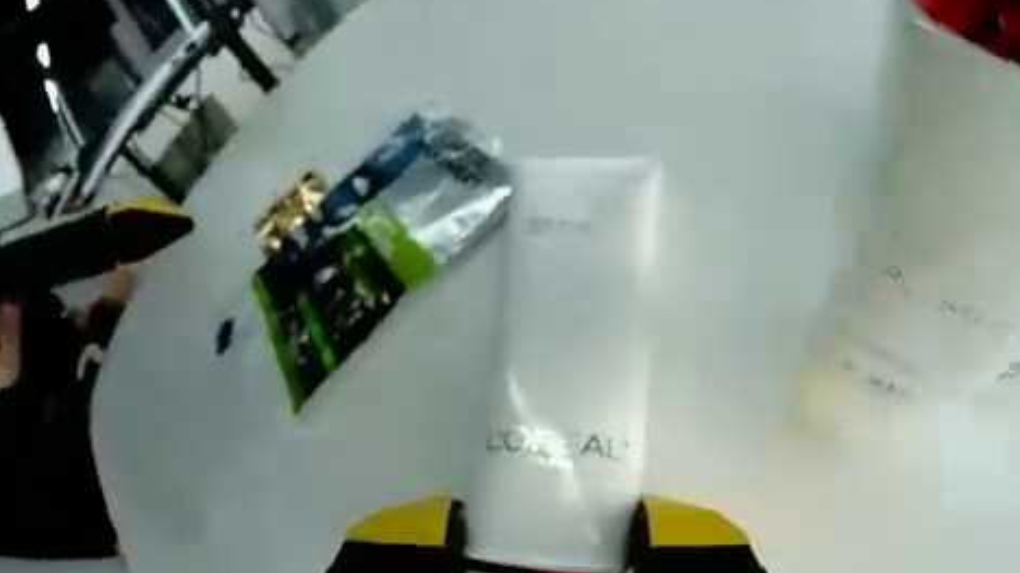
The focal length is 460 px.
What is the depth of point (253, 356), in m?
0.215
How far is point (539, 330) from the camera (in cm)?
12.8
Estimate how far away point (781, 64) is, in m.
0.194
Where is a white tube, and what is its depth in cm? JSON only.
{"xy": [556, 473], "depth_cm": 10.2}
